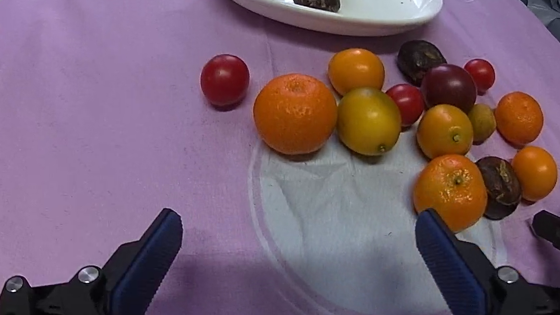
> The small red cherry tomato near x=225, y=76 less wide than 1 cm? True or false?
False
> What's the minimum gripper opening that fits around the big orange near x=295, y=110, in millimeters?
Somewhere near 44 mm.
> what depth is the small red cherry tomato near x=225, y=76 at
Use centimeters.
17.1 cm.
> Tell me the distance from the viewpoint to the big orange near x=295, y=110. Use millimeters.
Looks like 149 mm.
